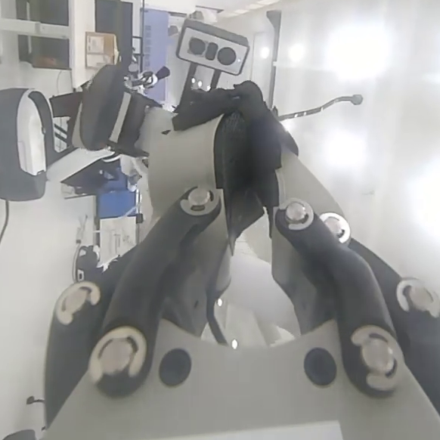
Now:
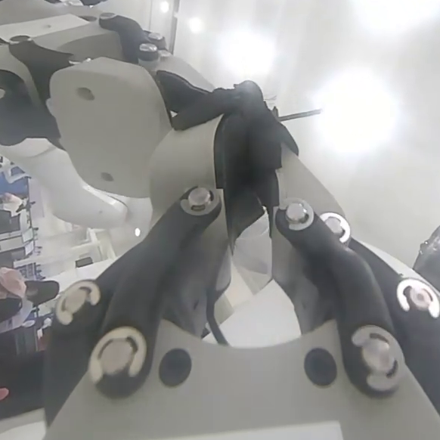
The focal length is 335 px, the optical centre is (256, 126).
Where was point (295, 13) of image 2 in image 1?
[385, 104]
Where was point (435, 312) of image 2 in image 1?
on the gripper
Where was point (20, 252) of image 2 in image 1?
hidden
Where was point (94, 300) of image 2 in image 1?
on the gripper
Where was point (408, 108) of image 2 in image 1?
out of view
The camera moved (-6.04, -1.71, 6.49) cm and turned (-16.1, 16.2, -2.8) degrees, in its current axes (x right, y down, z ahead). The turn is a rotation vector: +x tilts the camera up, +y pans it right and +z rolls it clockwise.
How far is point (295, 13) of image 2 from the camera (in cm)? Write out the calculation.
In image 1: (385, 104)
Lens distortion: small
Corrected for the turn = (385, 104) rotated by (16.1, -16.2, 2.8) degrees = (291, 13)
Shift in x = 291 - 295 = -4 px, too small to triangulate
Depth: about 487.6 cm
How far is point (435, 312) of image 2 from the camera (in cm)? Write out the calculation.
In image 1: it moves with the camera, so can't triangulate
Depth: about 7.0 cm
